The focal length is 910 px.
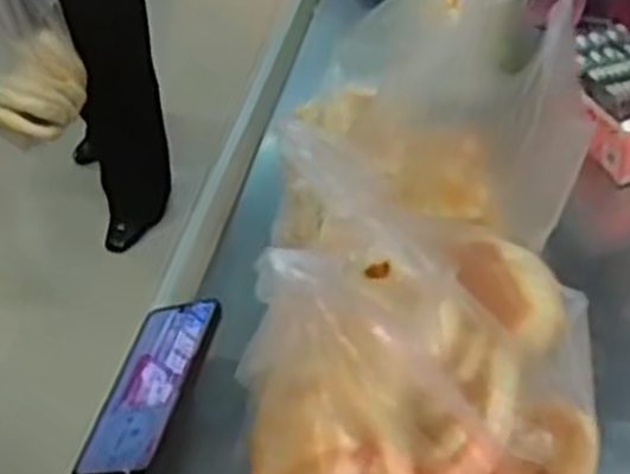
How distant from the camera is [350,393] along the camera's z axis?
580 millimetres

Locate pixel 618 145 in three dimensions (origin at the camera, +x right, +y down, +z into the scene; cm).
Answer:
(29.4, -8.9, 86.8)

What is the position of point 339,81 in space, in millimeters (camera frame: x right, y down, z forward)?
(25, -154, 887)

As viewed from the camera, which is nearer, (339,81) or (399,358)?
(399,358)

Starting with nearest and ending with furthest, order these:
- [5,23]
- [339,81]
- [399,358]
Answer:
[399,358], [339,81], [5,23]

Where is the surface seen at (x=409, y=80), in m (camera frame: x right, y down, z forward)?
(0.092, -0.151, 0.865)

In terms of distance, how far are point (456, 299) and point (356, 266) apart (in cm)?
15.0

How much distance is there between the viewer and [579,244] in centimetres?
92.6

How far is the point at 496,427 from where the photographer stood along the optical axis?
59.2 cm

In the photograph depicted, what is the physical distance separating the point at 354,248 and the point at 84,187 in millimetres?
1825

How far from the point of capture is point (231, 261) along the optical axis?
1.013 meters

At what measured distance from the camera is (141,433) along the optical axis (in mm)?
653

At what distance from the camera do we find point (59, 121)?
159.1 cm

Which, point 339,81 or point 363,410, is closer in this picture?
point 363,410

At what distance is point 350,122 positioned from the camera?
90.0 cm

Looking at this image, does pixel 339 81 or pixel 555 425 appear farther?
pixel 339 81

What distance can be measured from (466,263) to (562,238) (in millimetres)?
251

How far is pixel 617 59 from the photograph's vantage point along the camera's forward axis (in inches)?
33.87

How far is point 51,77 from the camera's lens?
158.0 centimetres

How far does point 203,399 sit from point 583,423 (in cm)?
29.8

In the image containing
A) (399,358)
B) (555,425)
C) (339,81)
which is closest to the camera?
(399,358)

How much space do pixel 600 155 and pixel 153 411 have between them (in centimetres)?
50.7

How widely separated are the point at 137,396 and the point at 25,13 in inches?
40.02
